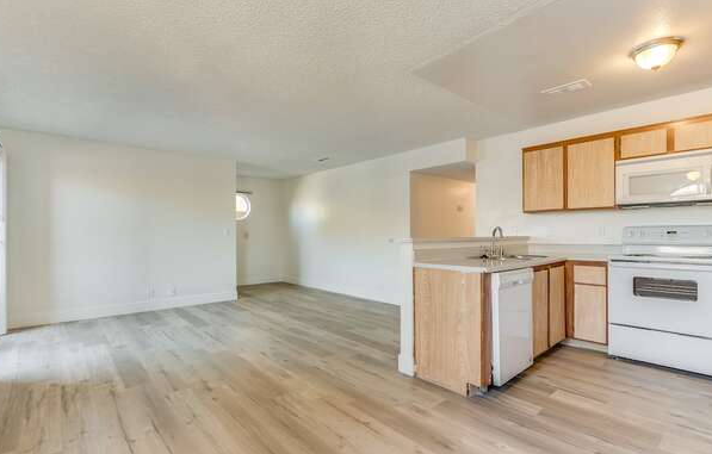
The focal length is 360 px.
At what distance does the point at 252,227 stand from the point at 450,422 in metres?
6.52

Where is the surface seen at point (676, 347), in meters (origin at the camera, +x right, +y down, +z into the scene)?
(2.61, 0.98, 2.92)

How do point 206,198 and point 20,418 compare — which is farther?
point 206,198

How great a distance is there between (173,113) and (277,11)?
7.49 ft

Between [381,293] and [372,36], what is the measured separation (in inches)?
175

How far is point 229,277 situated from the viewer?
20.2ft

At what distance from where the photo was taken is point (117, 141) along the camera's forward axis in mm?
4906

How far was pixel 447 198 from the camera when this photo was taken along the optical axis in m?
6.37

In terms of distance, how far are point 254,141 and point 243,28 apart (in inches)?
112

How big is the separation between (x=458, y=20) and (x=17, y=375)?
169 inches

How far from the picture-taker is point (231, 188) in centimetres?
618

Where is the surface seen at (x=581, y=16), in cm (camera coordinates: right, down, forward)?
(132, -123, 209)

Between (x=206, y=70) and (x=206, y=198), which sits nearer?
(x=206, y=70)

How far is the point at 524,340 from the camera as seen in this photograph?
9.41 ft

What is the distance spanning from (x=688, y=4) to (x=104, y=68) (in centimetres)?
385

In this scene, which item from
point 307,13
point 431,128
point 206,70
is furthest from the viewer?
point 431,128

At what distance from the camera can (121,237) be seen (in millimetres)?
5095

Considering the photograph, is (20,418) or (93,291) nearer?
(20,418)

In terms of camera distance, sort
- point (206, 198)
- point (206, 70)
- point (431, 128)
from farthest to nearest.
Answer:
point (206, 198) → point (431, 128) → point (206, 70)

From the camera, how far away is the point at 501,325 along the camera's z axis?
260 cm

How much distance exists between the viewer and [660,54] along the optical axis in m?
2.41

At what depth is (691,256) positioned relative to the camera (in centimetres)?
310

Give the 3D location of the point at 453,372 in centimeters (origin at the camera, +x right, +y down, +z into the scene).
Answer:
(73, 108, 266)
